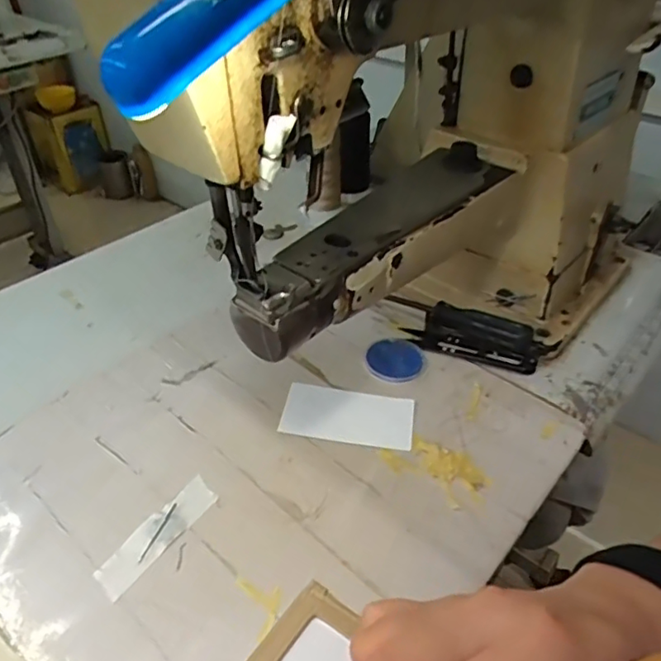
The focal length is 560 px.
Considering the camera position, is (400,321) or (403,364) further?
(400,321)

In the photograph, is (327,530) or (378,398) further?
(378,398)

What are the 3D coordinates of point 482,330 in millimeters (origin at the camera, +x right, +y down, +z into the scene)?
(130, 0, 482)

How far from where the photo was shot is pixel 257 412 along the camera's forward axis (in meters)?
0.431

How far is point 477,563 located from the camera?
14.04 inches

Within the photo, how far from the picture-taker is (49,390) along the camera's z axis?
444 mm

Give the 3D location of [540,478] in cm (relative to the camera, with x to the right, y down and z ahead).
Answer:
(15.1, 10.6, 40.4)

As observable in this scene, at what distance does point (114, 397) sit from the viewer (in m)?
0.434

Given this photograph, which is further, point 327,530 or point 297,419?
point 297,419

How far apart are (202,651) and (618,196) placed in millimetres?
622

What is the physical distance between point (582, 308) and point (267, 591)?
0.380 m

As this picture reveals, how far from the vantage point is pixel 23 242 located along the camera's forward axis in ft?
5.577

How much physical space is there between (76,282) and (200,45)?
454mm

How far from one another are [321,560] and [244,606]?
5.3 cm

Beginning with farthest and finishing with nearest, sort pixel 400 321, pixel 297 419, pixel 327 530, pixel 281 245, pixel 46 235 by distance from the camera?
pixel 46 235 > pixel 281 245 > pixel 400 321 > pixel 297 419 > pixel 327 530

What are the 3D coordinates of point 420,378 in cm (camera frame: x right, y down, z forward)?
(7.3, 3.9, 46.2)

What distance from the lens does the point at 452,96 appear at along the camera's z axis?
1.453 feet

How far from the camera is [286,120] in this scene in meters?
0.232

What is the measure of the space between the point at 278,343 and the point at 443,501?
0.168m

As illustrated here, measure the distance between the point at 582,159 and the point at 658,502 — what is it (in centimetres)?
110.8

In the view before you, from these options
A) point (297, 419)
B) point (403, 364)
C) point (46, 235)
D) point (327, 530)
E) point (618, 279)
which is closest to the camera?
point (327, 530)

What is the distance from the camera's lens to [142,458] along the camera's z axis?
1.298 feet

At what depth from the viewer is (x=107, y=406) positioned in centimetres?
42.8
